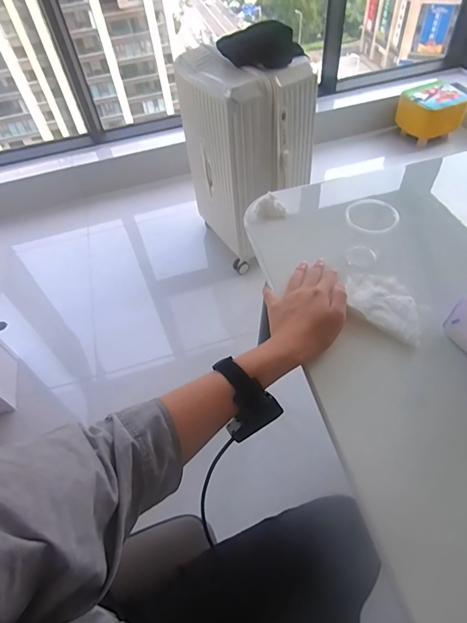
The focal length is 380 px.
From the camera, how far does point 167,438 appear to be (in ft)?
1.25

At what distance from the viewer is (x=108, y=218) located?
243.0cm

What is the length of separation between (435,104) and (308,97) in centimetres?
125.5

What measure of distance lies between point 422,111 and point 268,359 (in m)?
2.23

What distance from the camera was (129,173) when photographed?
89.46 inches

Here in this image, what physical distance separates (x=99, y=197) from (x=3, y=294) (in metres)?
0.78

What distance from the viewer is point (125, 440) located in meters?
0.36

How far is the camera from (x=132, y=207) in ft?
8.03

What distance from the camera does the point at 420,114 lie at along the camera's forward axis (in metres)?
2.11

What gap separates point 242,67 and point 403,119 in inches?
56.45

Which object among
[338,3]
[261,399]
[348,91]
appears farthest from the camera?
[348,91]

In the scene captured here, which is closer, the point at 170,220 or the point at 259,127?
the point at 259,127

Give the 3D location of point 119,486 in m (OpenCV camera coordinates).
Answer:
(-0.101, 0.155, 0.337)

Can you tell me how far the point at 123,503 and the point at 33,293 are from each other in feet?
7.25

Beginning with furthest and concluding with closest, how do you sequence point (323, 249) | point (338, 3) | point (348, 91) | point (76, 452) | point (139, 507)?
point (348, 91) → point (338, 3) → point (323, 249) → point (139, 507) → point (76, 452)

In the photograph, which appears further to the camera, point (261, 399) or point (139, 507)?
point (261, 399)

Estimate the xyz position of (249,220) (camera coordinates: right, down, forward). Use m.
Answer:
(0.029, -0.161, 0.685)

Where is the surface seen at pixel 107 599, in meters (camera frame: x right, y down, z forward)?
(-0.157, 0.358, 0.472)

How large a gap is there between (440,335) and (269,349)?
0.742 feet

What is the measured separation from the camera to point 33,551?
0.757 feet

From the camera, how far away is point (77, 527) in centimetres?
27.0

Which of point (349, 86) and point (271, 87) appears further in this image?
point (349, 86)

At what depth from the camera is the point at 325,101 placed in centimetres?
222.6
